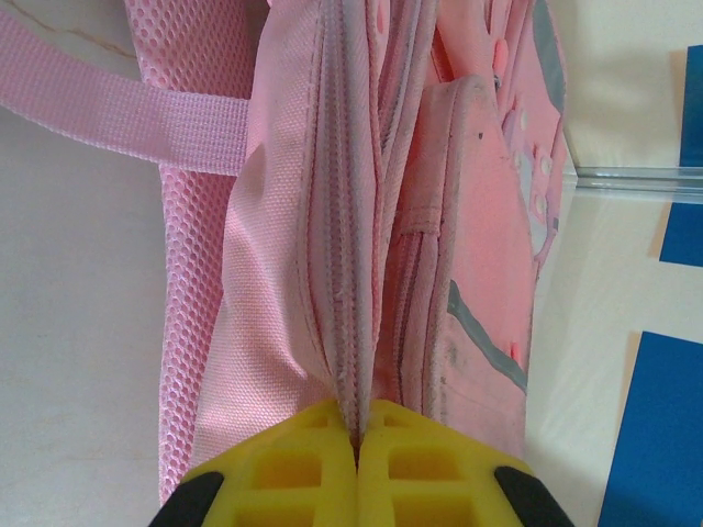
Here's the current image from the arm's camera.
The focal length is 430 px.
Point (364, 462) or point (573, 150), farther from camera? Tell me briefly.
Point (573, 150), by depth.
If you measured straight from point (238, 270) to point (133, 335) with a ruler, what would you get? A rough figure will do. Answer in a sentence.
My estimate is 10 cm.
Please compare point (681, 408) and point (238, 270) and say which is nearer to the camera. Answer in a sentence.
It looks like point (238, 270) is nearer.
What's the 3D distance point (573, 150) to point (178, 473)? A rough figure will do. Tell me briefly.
approx 73 cm
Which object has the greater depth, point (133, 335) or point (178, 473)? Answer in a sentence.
Point (133, 335) is farther.
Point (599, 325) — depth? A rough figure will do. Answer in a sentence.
It's about 67 cm away.
